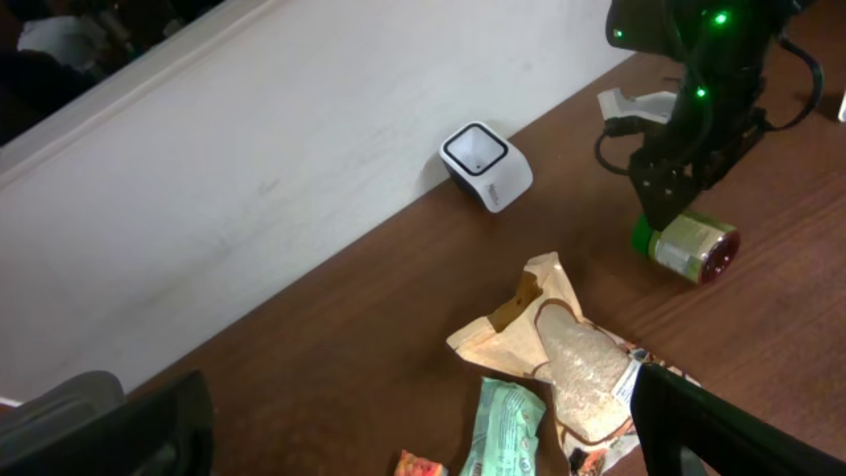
In the picture, would the jar seen at 694,249 be moved right or left to get to the pale green packet seen at 509,414? -> left
vertically in the picture, does the pale green packet seen at 509,414 go down or up to reach the jar seen at 694,249? -> up
Say the robot moves its gripper 0.4 meters forward in the direction it's pointing. Would the fingertips end up short of where they'd be level with the pale green packet seen at 509,414? Answer yes or no. -> No.
